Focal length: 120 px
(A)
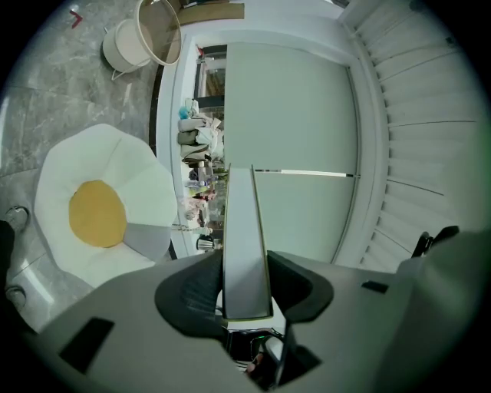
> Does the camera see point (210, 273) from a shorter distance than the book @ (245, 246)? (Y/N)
Y
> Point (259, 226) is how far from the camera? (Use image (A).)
Approx. 10.7 centimetres
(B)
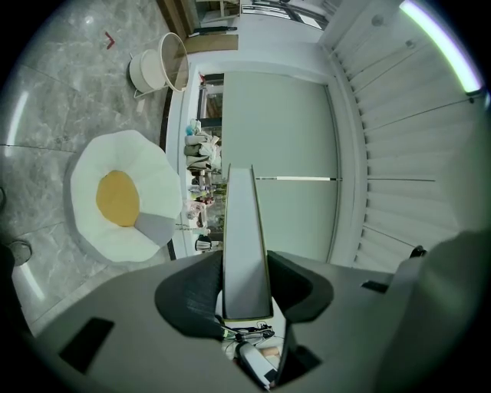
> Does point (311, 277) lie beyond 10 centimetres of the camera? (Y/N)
N
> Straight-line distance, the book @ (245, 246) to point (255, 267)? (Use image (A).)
Approx. 2.0 centimetres
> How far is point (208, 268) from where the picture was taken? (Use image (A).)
Approx. 7.0 centimetres
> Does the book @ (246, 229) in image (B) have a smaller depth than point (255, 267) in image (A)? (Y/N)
N
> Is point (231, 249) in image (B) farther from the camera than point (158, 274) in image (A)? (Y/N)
Y
